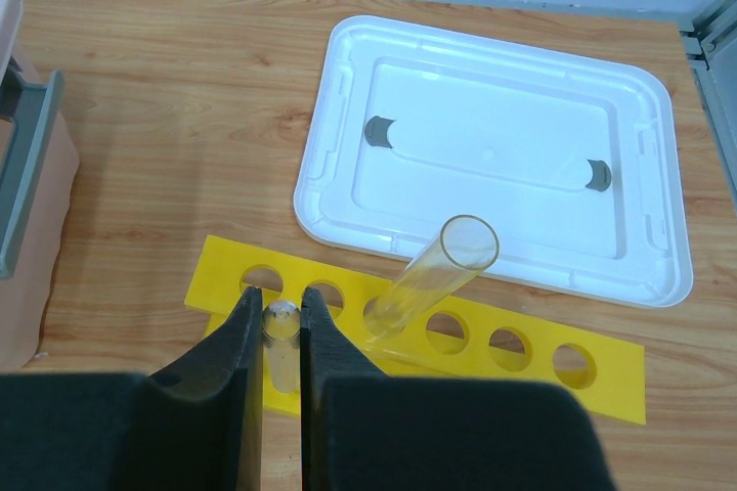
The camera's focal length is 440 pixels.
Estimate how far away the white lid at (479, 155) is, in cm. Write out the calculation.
Real span ≈ 29.6 cm
Edges: (311, 123), (681, 195)
Apparent span = √((681 - 311)² + (195 - 123)²) = 377 px
Depth = focal length · real span / apparent span = 440 · 29.6 / 377 = 34.5 cm
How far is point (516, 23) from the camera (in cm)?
41.6
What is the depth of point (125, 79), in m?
0.371
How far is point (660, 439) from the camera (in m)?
0.290
